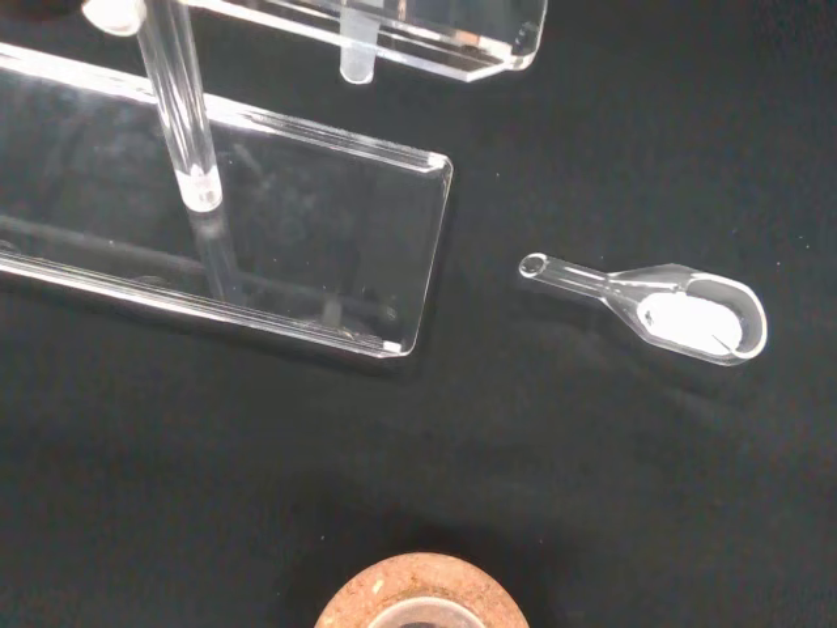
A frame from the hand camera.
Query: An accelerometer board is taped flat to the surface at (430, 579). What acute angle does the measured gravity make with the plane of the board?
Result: 88 degrees
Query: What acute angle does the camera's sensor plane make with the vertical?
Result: 68 degrees
